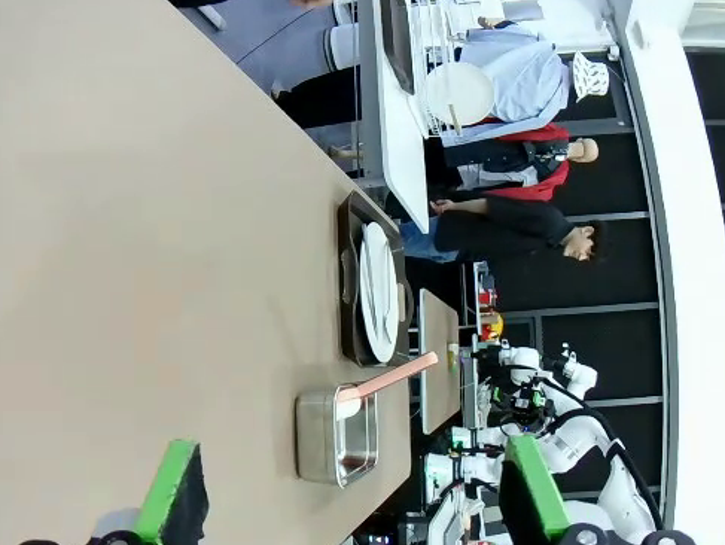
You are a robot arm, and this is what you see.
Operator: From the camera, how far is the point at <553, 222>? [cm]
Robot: The camera is 287.0 cm from the point at <553, 222>.
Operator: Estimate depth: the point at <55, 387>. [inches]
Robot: Close to 11.4 in.
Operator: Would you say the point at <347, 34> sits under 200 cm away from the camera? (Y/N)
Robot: N
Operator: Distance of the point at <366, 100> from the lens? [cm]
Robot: Close to 129.0 cm.
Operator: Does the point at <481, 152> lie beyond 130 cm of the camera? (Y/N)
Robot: Y
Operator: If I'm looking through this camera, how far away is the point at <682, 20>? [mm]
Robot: The depth is 4087 mm.
